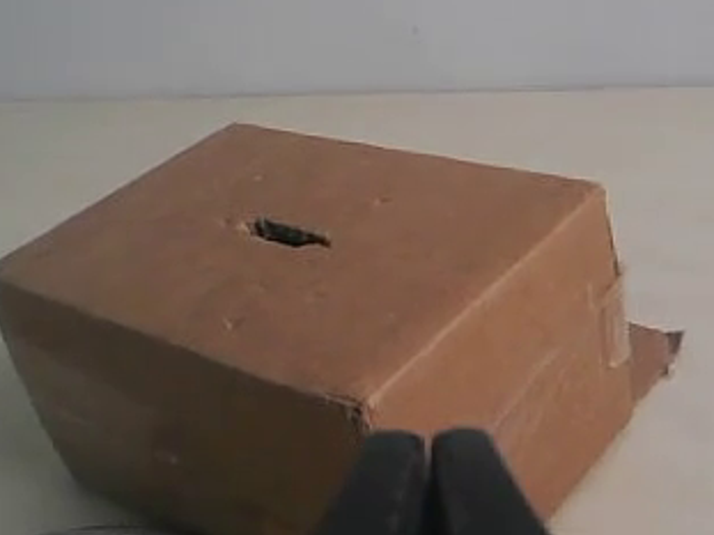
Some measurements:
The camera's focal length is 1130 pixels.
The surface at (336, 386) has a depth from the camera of 0.31 metres.
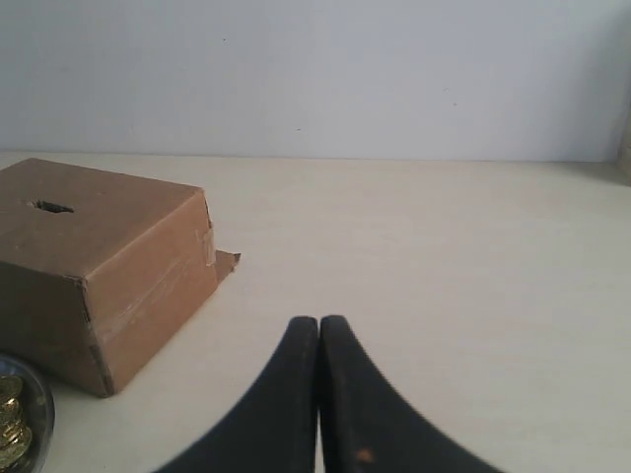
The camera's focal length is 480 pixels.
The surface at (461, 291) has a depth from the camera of 0.44 metres.
